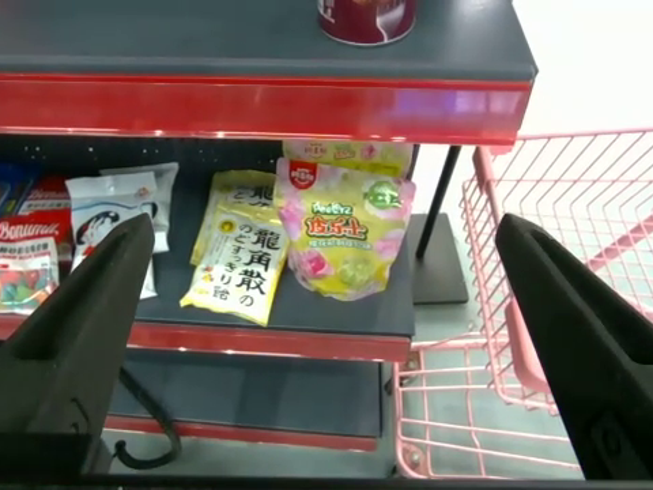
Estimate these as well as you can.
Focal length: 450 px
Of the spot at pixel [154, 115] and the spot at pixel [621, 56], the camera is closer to the spot at pixel [154, 115].
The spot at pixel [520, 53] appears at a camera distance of 0.289 meters.
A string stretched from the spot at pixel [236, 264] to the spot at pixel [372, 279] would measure 0.198 meters.
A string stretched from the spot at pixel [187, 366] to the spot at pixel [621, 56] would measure 1.770 meters.
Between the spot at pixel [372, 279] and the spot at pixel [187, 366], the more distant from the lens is the spot at pixel [187, 366].
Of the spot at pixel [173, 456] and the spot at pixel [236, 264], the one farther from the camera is the spot at pixel [173, 456].
